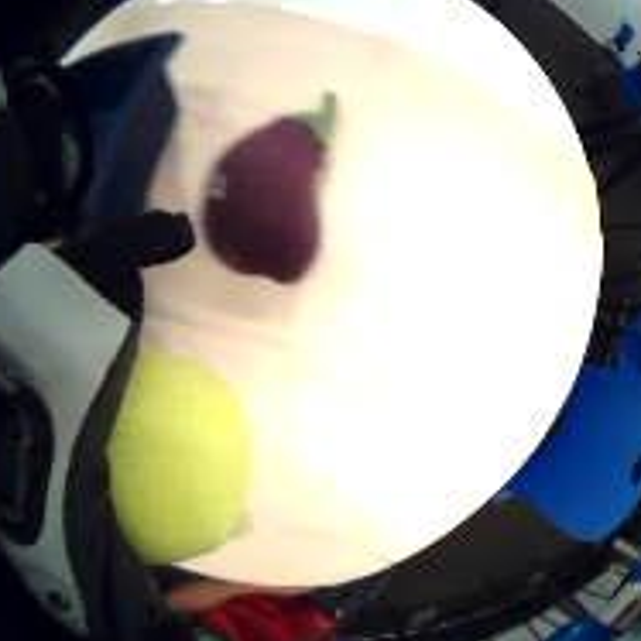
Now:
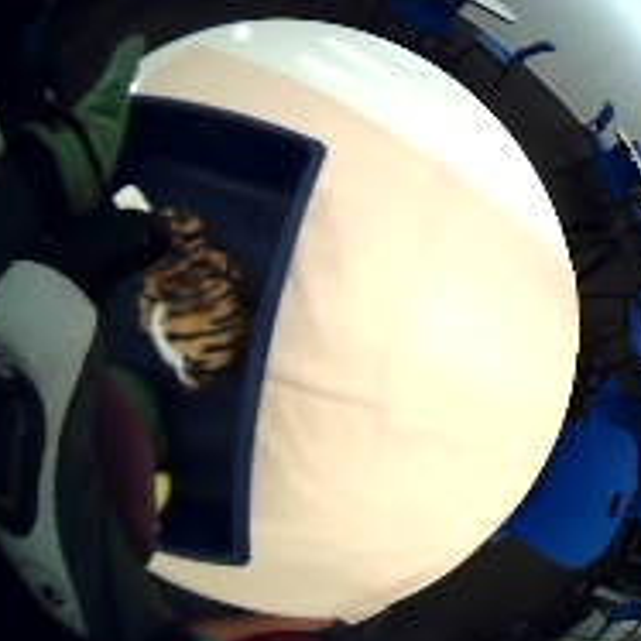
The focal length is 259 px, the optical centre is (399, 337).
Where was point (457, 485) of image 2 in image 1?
[431, 442]
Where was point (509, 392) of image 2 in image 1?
[506, 318]
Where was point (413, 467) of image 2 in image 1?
[360, 420]
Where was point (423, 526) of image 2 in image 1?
[384, 493]
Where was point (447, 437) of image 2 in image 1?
[410, 378]
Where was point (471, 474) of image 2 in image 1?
[452, 429]
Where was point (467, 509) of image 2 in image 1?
[449, 472]
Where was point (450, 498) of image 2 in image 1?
[422, 460]
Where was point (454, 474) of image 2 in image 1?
[425, 429]
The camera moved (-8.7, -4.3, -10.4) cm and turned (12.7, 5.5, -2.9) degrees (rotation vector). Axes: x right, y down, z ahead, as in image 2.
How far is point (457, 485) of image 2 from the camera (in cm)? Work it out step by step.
Match in image 1: (431, 442)
Lens distortion: too large to triangulate
Depth by eye ≈ 36.2 cm
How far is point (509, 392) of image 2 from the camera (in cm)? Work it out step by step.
Match in image 1: (506, 318)
Lens distortion: too large to triangulate
Depth by eye ≈ 42.6 cm
